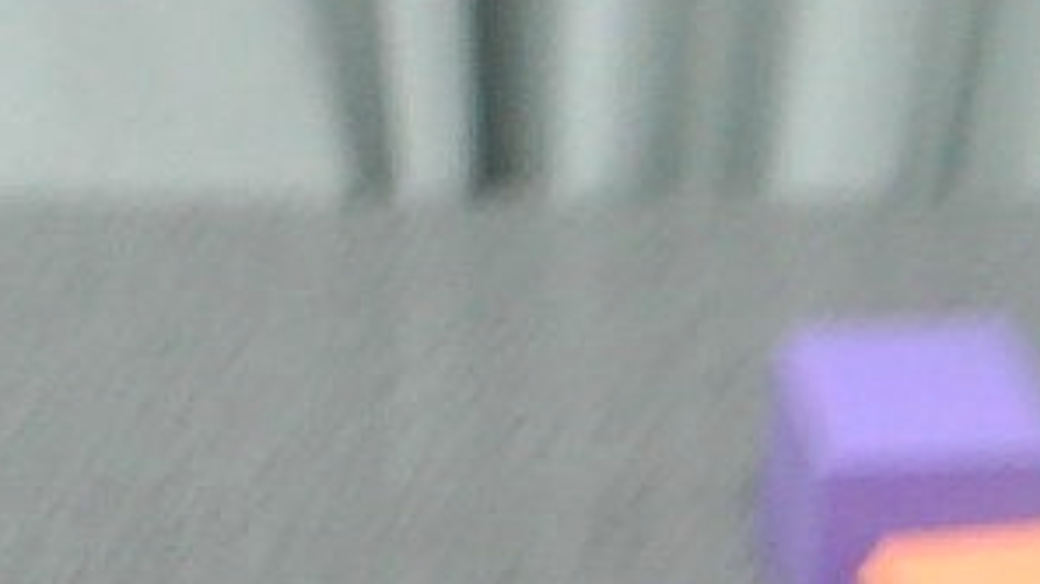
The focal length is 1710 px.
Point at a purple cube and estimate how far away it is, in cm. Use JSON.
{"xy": [912, 421], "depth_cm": 41.7}
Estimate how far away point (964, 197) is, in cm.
66.8
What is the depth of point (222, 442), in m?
0.500
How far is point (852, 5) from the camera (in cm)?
62.6
